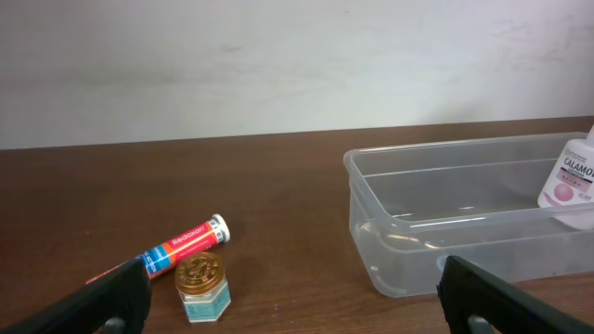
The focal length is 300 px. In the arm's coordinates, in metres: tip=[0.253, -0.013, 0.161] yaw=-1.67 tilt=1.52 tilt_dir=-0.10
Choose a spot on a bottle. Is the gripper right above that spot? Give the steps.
Bottle: at (574, 176)
Where the gripper would land: below the image
Offset right in the image ≈ 0.310 m
Offset up in the image ≈ 0.222 m
Image right, in the arm's axes = (cos(yaw), sin(yaw)) = (cos(-1.67), sin(-1.67)) = (-0.099, -0.995)
Image up, in the arm's axes = (-sin(yaw), cos(yaw)) = (0.995, -0.099)
Move = offset right · image right + offset up · image up = 0.310 · (-0.099, -0.995) + 0.222 · (0.995, -0.099) = (0.190, -0.330) m
Goal = tip + move = (0.253, -0.013) + (0.190, -0.330) = (0.443, -0.343) m
Distance to move = √(0.190² + (-0.330)²) = 0.381 m
Lined up (within 0.02 m)? 0.381 ≥ 0.02, so no
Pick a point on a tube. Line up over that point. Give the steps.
Tube: at (181, 248)
Where the gripper would land: below the image
Offset right in the image ≈ -0.121 m
Offset up in the image ≈ 0.162 m
Image right, in the arm's axes = (cos(yaw), sin(yaw)) = (cos(-1.67), sin(-1.67)) = (-0.099, -0.995)
Image up, in the arm's axes = (-sin(yaw), cos(yaw)) = (0.995, -0.099)
Move = offset right · image right + offset up · image up = -0.121 · (-0.099, -0.995) + 0.162 · (0.995, -0.099) = (0.173, 0.104) m
Goal = tip + move = (0.253, -0.013) + (0.173, 0.104) = (0.426, 0.091) m
Distance to move = √(0.173² + 0.104²) = 0.202 m
Lined up already (within 0.02 m)? 0.202 ≥ 0.02, so no
